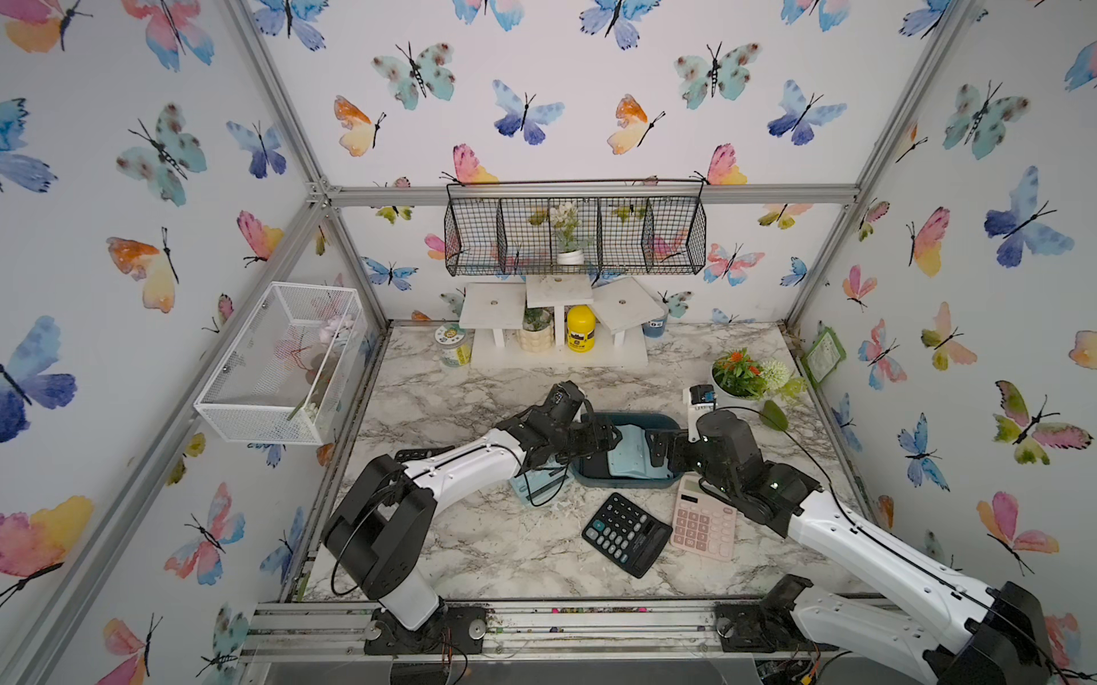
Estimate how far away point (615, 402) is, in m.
1.064
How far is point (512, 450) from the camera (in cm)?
59.7
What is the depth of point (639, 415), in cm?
104.8
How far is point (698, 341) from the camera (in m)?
1.196
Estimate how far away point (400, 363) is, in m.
1.152
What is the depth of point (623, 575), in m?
0.809
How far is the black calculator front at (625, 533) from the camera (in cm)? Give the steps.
Edge pixels: (593, 513), (657, 553)
Real size ≈ 14.2 cm
Size in the image = sqrt((657 - 593)^2 + (553 - 513)^2) = 75 px
Focal length ≈ 430 px
Distance = focal length * real size / size in the image = 430 * 14.2 / 75 = 81.4 cm
